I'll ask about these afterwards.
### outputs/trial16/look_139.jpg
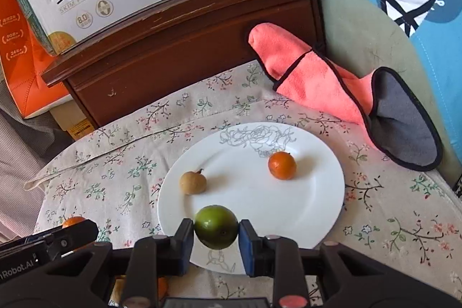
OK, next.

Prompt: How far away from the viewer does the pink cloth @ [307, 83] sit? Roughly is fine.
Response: 37 cm

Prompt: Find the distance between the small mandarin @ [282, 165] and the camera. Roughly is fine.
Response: 27 cm

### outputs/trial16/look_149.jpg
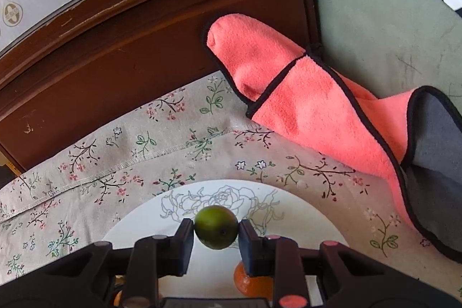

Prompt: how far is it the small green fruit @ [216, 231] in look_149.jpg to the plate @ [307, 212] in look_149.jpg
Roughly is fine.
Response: 8 cm

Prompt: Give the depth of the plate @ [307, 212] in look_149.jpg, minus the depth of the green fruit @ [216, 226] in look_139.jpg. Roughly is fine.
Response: 5 cm

